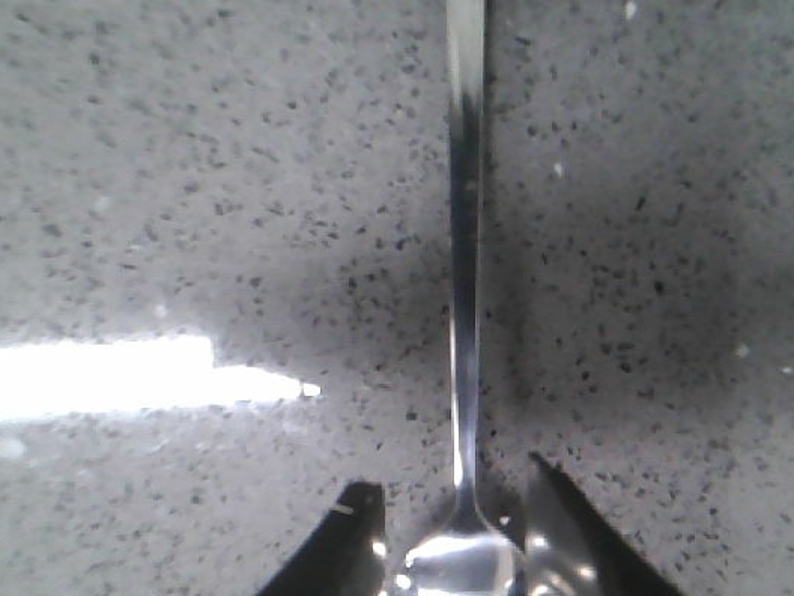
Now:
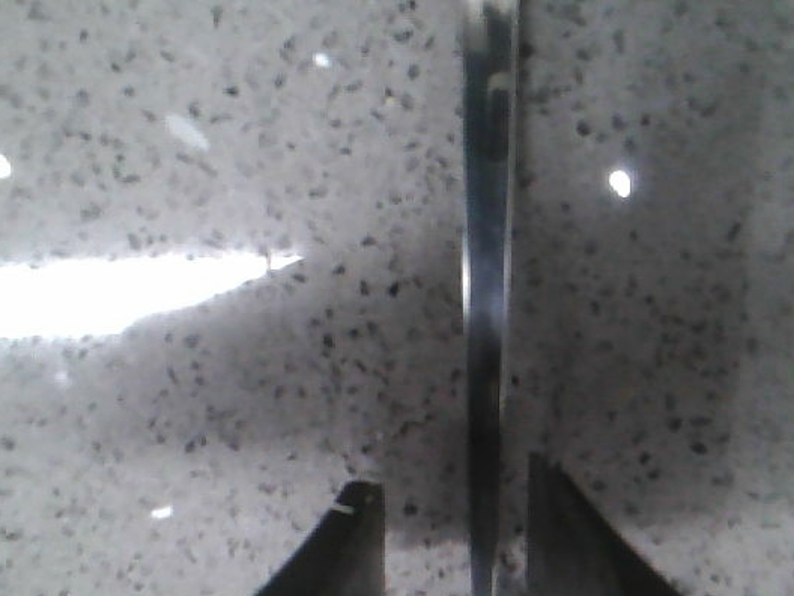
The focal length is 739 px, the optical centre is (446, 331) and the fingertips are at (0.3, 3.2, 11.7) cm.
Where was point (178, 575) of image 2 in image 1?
[235, 468]
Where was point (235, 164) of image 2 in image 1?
[292, 155]
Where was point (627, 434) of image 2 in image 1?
[572, 356]
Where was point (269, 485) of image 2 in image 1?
[307, 394]
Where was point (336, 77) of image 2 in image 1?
[363, 96]
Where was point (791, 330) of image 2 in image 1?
[687, 276]
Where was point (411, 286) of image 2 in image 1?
[412, 242]
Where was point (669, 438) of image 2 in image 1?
[603, 360]
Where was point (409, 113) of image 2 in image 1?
[412, 120]
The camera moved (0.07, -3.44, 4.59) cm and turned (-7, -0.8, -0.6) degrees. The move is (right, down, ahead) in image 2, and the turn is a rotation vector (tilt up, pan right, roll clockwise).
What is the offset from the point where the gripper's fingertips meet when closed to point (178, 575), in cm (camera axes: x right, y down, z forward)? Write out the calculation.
Match in image 1: (235, 468)
Lens distortion: small
Without the rotation = (235, 468) rotated by (7, 0.8, 0.6) degrees = (248, 374)
Parallax in y = 374 - 575 = -201 px
Pixels from centre = 374 - 331 = 43 px
Depth = (focal length × move down - pixels from centre × move ahead) / parallax = (739 × (-3.44) - 43 × 4.59) / (-201) = (-2542.16 - 197.37) / (-201) = -2739.53 / (-201) = 13.6 cm
Right of the camera = (x - centre x) × depth / focal length = (178 - 446) × 13.6 / 739 = -4.9 cm
Down from the camera = (y - centre y) × depth / focal length = (575 - 331) × 13.6 / 739 = 4.5 cm
From the fingertips = (right, down, depth) - fingertips = (-4.9, 4.5, 13.6) - (0.3, 3.2, 11.7) = (-5.2, 1.3, 1.9) cm
Between the fingers? no
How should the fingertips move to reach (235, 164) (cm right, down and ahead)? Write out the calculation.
Match in image 1: (292, 155)
Lens distortion: small
Without the rotation = (292, 155) rotated by (7, 0.8, 0.6) degrees = (300, 55)
Parallax in y = 55 - 164 = -109 px
Pixels from centre = 55 - 331 = -276 px
Depth = (focal length × move down - pixels from centre × move ahead) / parallax = (739 × (-3.44) - (-276) × 4.59) / (-109) = (-2542.16 - (-1266.84)) / (-109) = -1275.32 / (-109) = 11.7 cm
Right of the camera = (x - centre x) × depth / focal length = (235 - 446) × 11.7 / 739 = -3.3 cm
Down from the camera = (y - centre y) × depth / focal length = (164 - 331) × 11.7 / 739 = -2.6 cm
From the fingertips = (right, down, depth) - fingertips = (-3.3, -2.6, 11.7) - (0.3, 3.2, 11.7) = (-3.6, -5.8, 0.0) cm
Between the fingers? no
